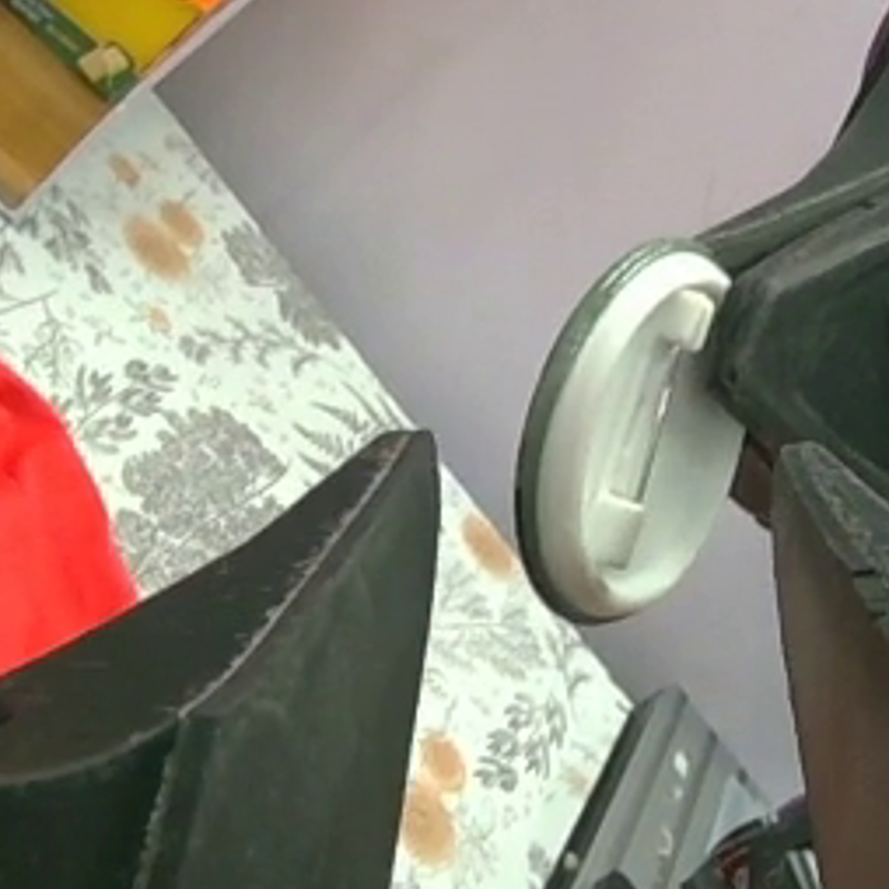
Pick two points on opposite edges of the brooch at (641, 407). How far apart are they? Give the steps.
Physical size: about 4.2 cm
Edges: (581, 620), (688, 243)
Size in pixels = sqrt((688 - 581)^2 + (620 - 243)^2) = 392 px
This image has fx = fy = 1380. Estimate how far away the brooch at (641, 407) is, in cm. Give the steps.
Distance = focal length * physical size / size in pixels = 1380 * 4.2 / 392 = 14.8 cm
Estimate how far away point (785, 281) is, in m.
0.158
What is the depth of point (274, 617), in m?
0.094
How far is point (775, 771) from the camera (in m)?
0.827
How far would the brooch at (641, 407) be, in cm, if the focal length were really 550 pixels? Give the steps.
Distance = focal length * physical size / size in pixels = 550 * 4.2 / 392 = 5.9 cm
